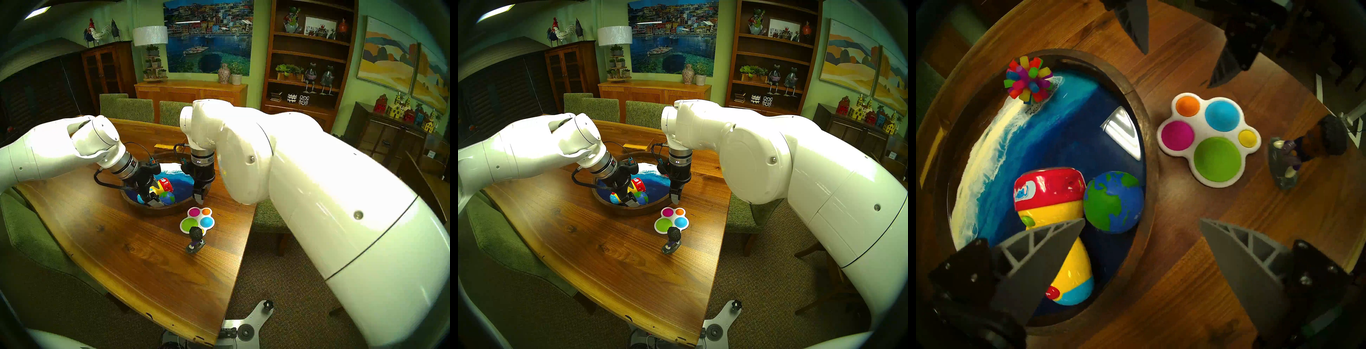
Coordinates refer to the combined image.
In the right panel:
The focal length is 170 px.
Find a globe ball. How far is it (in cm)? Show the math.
Position in the image: (1113, 204)
Edge pixels: (1108, 232), (1119, 171)
Apparent size = √((1119 - 1108)² + (232 - 171)²) = 62 px
Real size ≈ 6.0 cm
Depth = focal length · real size / apparent size = 170 · 6.0 / 62 = 16.5 cm
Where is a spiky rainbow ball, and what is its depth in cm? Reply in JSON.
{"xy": [1027, 79], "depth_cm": 21.6}
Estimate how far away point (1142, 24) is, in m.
0.15
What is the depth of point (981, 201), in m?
0.24
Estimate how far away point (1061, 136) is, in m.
0.24
